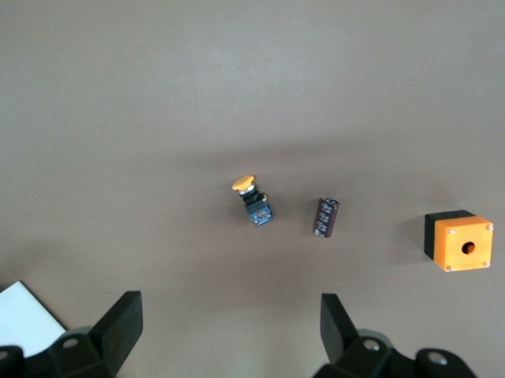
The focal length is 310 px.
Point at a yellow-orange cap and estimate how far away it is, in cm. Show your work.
Location: (242, 183)
Edge pixels: (234, 190), (252, 176)
Apparent size = sqrt((252 - 234)^2 + (190 - 176)^2) = 23 px
Physical size: about 3.6 cm
Distance = focal length * physical size / apparent size = 310 * 3.6 / 23 = 48.5 cm
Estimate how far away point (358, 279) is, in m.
0.562
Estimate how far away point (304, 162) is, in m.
0.504
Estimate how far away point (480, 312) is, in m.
0.579
